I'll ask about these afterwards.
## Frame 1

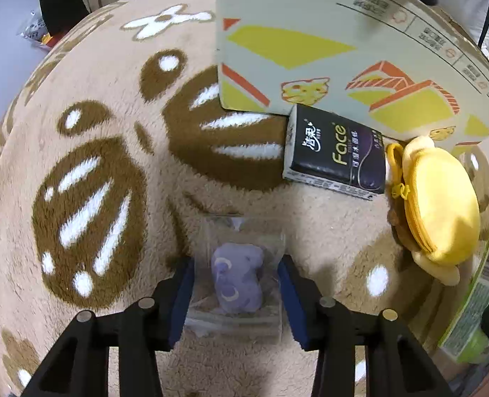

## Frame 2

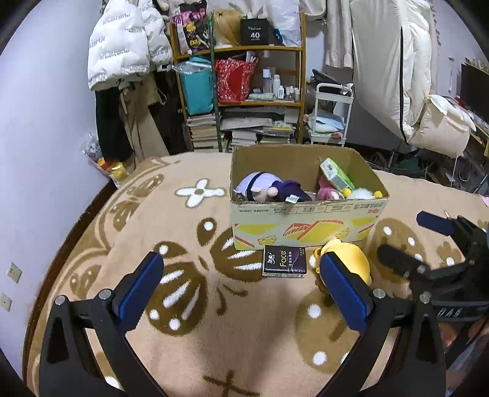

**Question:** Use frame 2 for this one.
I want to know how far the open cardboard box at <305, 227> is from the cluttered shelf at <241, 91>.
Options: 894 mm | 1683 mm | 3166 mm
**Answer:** 894 mm

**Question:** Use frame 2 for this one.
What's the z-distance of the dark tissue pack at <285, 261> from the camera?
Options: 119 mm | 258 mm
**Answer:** 258 mm

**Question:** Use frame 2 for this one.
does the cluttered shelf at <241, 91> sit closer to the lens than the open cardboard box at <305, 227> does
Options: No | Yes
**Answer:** No

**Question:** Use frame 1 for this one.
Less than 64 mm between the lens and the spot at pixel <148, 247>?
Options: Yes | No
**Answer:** No

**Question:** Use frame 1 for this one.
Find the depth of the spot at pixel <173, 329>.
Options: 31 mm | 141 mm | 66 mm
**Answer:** 66 mm

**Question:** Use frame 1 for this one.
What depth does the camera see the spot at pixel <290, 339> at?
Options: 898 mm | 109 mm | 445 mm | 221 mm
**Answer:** 109 mm

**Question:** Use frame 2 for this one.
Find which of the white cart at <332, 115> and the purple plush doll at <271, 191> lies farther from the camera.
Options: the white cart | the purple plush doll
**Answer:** the white cart

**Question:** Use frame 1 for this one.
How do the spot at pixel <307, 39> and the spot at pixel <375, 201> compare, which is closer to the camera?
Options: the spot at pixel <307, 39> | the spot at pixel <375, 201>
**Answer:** the spot at pixel <307, 39>

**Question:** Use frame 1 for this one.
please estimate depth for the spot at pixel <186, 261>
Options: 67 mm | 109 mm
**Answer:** 109 mm

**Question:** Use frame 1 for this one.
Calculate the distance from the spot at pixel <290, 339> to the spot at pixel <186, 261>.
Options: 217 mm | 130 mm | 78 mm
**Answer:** 78 mm

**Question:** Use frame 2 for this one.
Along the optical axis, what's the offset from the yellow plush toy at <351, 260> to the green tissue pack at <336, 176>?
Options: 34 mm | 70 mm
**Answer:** 70 mm

